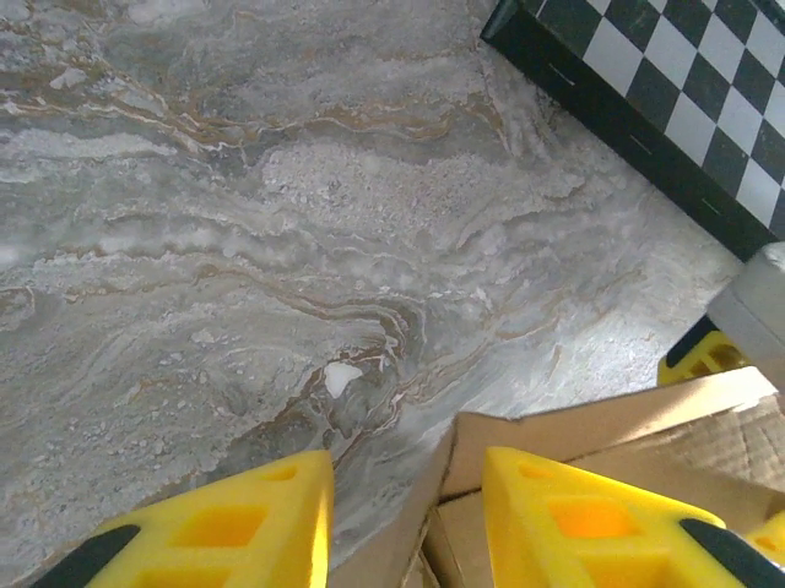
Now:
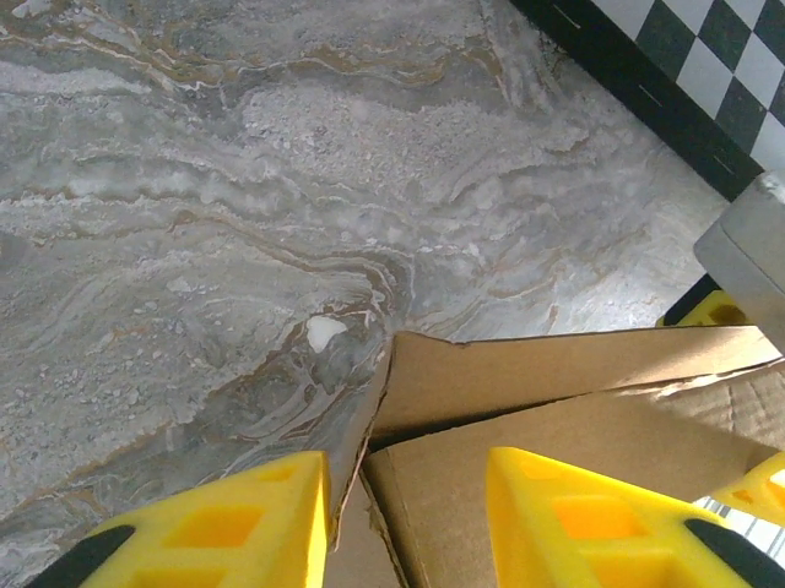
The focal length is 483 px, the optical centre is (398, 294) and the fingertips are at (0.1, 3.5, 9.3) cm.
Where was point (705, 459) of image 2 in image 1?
[725, 505]
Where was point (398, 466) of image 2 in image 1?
[447, 526]
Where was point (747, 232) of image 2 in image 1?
[756, 297]
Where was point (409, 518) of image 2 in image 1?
[462, 578]
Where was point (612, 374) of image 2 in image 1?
[631, 426]
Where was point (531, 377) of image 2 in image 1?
[566, 439]
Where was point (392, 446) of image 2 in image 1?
[441, 507]
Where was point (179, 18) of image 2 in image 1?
[203, 85]
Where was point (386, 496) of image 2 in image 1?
[439, 558]
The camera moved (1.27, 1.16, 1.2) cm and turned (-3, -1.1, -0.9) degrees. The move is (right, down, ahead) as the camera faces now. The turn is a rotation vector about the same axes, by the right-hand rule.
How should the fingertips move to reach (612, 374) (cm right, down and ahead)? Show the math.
Same point in image 1: (631, 426)
Lens distortion: small
Without the rotation = (631, 426) rotated by (3, 1.1, 0.9) degrees = (637, 404)
Parallax in y = 404 - 374 = 30 px
Pixels from centre = 404 - 294 = 110 px
Depth = (focal length * move down - pixels from centre * move ahead) / parallax = (483 * 1.16 - 110 * 1.2) / 30 = (560.28 - 132) / 30 = 428.28 / 30 = 14.3 cm
Right of the camera = (x - centre x) * depth / focal length = (612 - 398) * 14.3 / 483 = 6.3 cm
Down from the camera = (y - centre y) * depth / focal length = (374 - 294) * 14.3 / 483 = 2.4 cm
From the fingertips = (right, down, depth) - fingertips = (6.3, 2.4, 14.3) - (0.1, 3.5, 9.3) = (6.2, -1.1, 5.0) cm
Is that point where the fingertips would close? no
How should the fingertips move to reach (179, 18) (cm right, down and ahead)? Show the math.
Same point in image 1: (203, 85)
Lens distortion: small
Without the rotation = (203, 85) rotated by (3, 1.1, 0.9) degrees = (213, 53)
Parallax in y = 53 - 18 = 35 px
Pixels from centre = 53 - 294 = -241 px
Depth = (focal length * move down - pixels from centre * move ahead) / parallax = (483 * 1.16 - (-241) * 1.2) / 35 = (560.28 - (-289.2)) / 35 = 849.48 / 35 = 24.3 cm
Right of the camera: about -11.2 cm
Down from the camera: about -14.1 cm
From the fingertips = (right, down, depth) - fingertips = (-11.2, -14.1, 24.3) - (0.1, 3.5, 9.3) = (-11.3, -17.6, 15.0) cm
Is that point where the fingertips would close? no
